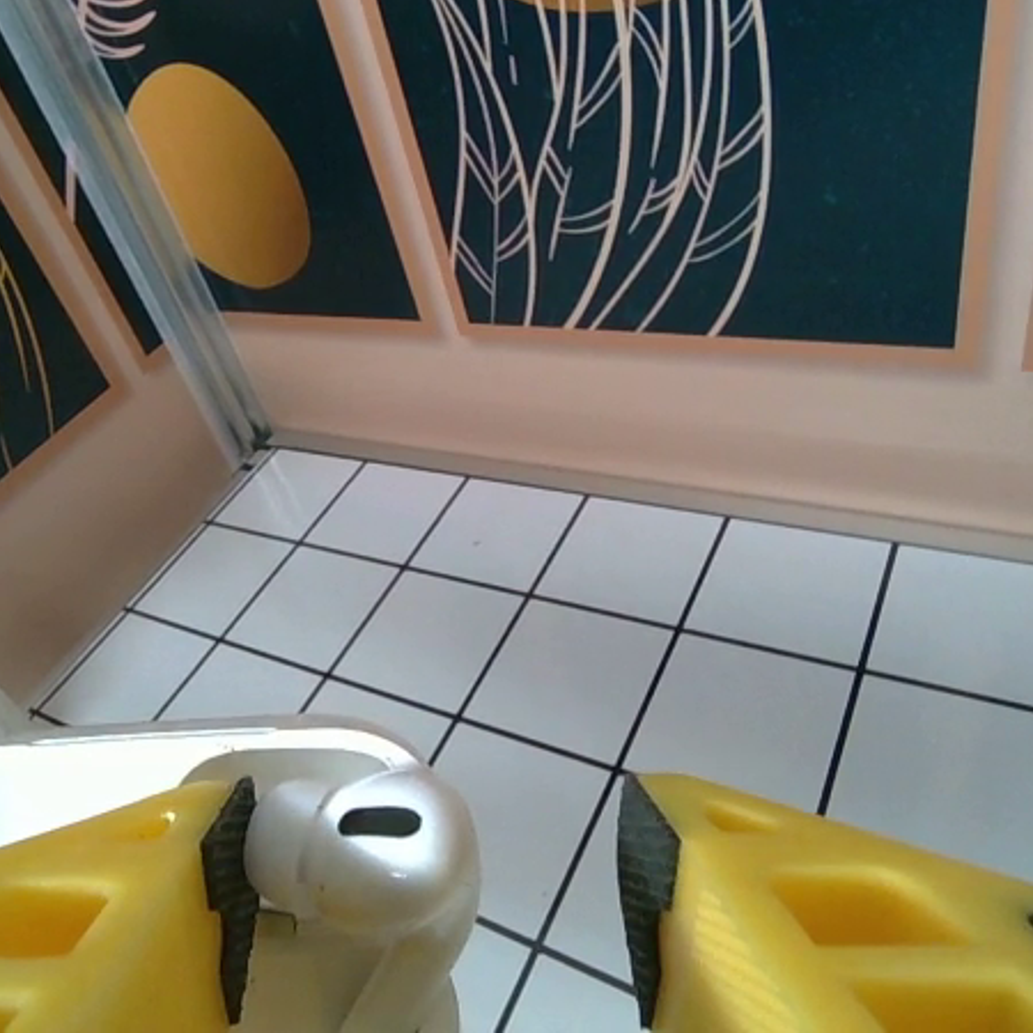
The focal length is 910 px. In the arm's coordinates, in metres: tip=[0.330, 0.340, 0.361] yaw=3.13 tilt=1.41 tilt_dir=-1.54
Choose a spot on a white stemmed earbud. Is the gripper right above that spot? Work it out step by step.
White stemmed earbud: pixel (375, 855)
Where the gripper would land: (437, 826)
Offset right in the picture ≈ -0.004 m
Offset up in the picture ≈ -0.007 m
Picture right, in the arm's axes = (cos(yaw), sin(yaw)) = (cos(3.13), sin(3.13)) = (-1.000, 0.012)
Picture up, in the arm's axes = (-sin(yaw), cos(yaw)) = (-0.012, -1.000)
Move = offset right * picture right + offset up * picture up = -0.004 * (-1.000, 0.012) + (-0.007) * (-0.012, -1.000) = (0.004, 0.007) m
Target = tip + move = (0.330, 0.340) + (0.004, 0.007) = (0.334, 0.347) m
Length of the move = sqrt(0.004^2 + 0.007^2) = 0.008 m
Lined up (within 0.02 m)? 0.008 < 0.02, so yes
